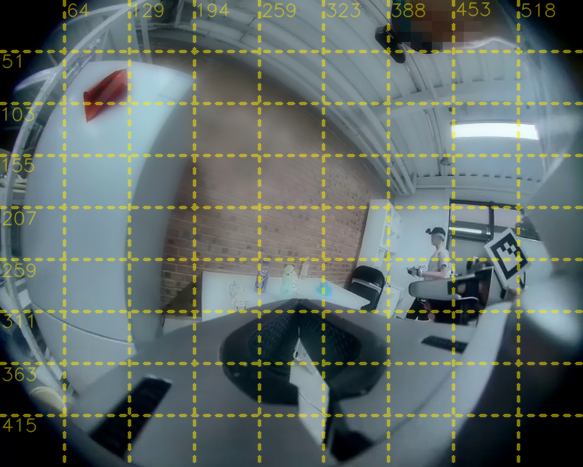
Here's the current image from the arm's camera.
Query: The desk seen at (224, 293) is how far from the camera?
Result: around 659 mm
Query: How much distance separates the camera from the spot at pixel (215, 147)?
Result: around 768 mm
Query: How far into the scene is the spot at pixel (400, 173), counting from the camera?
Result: around 1914 mm
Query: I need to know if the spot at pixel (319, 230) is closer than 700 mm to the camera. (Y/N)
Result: N
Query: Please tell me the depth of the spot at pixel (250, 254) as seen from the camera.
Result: around 1018 mm
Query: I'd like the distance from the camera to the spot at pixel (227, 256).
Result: around 918 mm
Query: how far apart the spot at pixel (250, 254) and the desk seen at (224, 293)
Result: around 394 mm
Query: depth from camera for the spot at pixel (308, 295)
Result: around 949 mm
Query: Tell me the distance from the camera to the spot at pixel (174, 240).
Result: around 710 mm
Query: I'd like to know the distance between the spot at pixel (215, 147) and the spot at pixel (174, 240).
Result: around 667 mm
